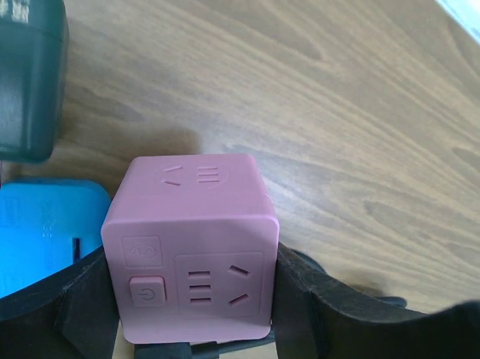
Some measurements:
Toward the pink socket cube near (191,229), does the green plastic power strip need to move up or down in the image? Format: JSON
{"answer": "down"}
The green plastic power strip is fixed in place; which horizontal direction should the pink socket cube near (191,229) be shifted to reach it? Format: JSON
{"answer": "left"}
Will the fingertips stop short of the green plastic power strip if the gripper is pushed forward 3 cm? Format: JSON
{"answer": false}
